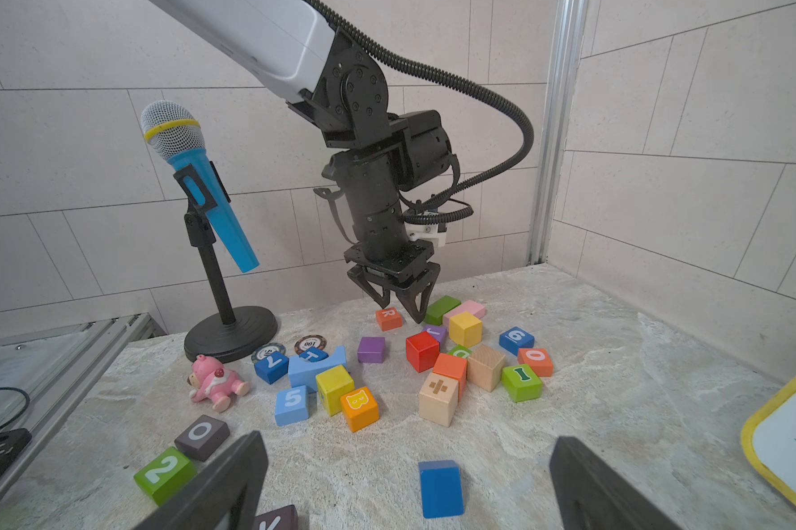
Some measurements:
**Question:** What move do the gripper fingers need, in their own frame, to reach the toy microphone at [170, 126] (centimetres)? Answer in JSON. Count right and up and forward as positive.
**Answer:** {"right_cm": -24.6, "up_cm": 8.1, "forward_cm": 27.9}

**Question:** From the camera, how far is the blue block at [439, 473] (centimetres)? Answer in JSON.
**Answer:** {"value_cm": 23.2}

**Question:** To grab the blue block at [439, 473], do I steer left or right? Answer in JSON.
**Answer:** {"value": "right"}

